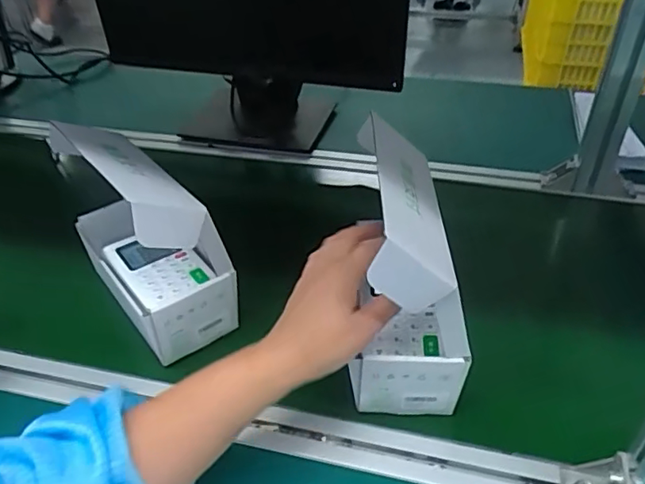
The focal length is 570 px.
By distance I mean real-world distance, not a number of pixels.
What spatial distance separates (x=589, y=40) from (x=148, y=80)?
1.013 metres

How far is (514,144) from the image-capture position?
1088mm

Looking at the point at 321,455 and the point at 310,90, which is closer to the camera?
the point at 321,455

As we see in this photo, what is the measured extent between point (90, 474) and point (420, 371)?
0.252 m

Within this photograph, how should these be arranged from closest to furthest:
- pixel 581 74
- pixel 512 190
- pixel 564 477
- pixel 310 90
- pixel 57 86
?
1. pixel 564 477
2. pixel 512 190
3. pixel 310 90
4. pixel 57 86
5. pixel 581 74

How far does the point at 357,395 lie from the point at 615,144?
0.471 m

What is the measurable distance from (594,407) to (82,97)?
100.2 centimetres

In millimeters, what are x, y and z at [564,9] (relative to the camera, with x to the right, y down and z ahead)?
(593, -570, 1385)

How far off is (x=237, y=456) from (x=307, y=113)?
0.627 metres

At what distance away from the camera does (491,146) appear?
3.615 feet

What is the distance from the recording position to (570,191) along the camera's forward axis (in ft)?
2.443

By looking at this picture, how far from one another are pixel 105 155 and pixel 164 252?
11.6 centimetres

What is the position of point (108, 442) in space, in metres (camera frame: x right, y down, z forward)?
(-0.142, 0.132, 0.374)

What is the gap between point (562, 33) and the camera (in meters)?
1.377

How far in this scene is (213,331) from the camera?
575 millimetres

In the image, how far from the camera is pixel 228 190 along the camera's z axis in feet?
2.804

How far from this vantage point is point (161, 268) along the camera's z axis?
58.0 centimetres

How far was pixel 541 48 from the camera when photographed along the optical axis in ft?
4.823

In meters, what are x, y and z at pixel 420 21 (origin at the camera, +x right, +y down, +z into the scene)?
(0.470, -1.055, 2.700)

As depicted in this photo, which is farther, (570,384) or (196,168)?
(196,168)

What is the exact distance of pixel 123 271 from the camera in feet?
1.899

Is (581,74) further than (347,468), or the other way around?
(581,74)

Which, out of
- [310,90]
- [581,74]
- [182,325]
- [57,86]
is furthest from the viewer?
[581,74]
